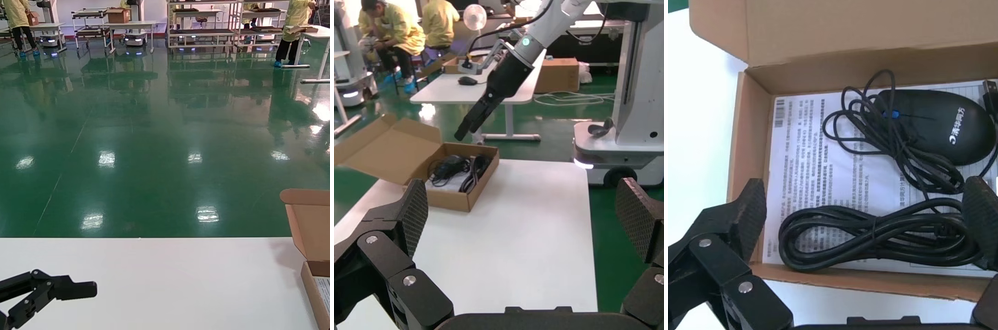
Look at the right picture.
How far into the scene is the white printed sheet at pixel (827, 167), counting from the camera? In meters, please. About 0.311 m.
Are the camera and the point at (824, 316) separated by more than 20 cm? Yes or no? Yes.
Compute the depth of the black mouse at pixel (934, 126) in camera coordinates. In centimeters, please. About 25.7 cm.
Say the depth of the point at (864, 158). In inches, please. About 11.9 in.
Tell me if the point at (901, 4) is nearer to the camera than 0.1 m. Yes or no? No.
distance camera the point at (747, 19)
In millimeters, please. About 291 mm.
